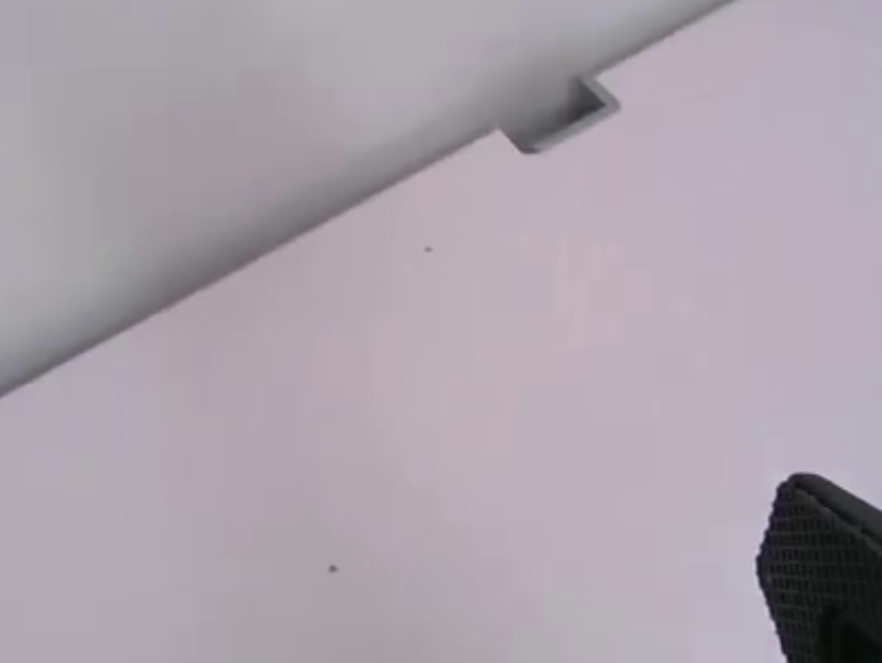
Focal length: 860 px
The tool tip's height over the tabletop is 291 millimeters.
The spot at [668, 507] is 0 millimeters above the tabletop.
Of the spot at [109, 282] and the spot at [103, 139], the spot at [109, 282] is lower.
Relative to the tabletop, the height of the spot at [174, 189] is 56 millimeters.
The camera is 385 millimeters above the tabletop.
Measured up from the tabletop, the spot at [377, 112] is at 37 millimeters.
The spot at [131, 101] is 121 millimeters above the tabletop.
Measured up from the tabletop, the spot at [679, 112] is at 0 millimeters.
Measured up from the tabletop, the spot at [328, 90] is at 68 millimeters.
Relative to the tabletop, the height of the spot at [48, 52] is 165 millimeters.
